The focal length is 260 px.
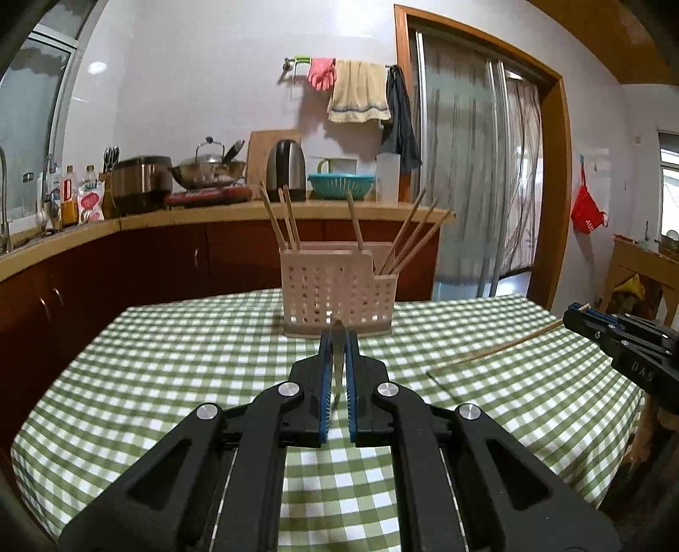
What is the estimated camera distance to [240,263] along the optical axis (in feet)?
2.471

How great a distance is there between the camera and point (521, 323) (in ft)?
1.493

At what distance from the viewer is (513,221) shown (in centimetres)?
169.1

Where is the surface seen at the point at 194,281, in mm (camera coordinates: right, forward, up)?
(-466, 751, -22)

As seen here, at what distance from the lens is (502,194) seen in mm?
1477

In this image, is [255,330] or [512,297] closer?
[255,330]

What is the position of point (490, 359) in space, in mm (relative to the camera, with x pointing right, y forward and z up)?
(241, 351, -135)

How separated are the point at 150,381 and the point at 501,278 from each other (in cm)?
223.7

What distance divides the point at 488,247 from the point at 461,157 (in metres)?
0.656

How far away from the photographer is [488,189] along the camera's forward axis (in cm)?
156.6

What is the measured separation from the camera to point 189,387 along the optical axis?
0.907 feet

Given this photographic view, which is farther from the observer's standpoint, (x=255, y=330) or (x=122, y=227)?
(x=122, y=227)

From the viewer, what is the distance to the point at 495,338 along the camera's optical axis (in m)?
0.408

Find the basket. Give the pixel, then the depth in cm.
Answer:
(338, 293), 39.8 cm

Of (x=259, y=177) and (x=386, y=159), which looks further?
(x=259, y=177)

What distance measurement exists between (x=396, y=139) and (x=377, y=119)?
0.132m

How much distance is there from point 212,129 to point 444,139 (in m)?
1.407

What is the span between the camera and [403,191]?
125.6 cm
